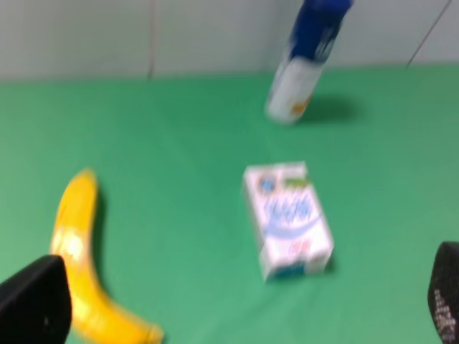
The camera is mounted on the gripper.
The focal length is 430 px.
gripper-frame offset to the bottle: right: 72 mm, then up: 7 mm, then forward: 353 mm
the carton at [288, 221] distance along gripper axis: 244 mm
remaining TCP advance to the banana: 191 mm
